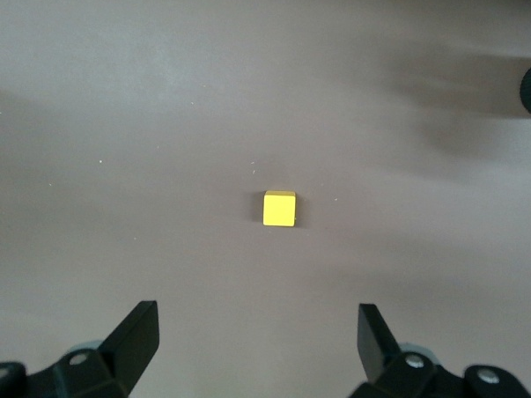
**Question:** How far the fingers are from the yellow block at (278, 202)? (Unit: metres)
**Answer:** Distance from the claw tips to the yellow block at (278, 202) is estimated at 0.375 metres.

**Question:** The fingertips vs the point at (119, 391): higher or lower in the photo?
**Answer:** In the photo, the fingertips appear higher than the point at (119, 391).

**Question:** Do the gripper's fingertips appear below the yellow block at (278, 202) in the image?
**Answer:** Yes.

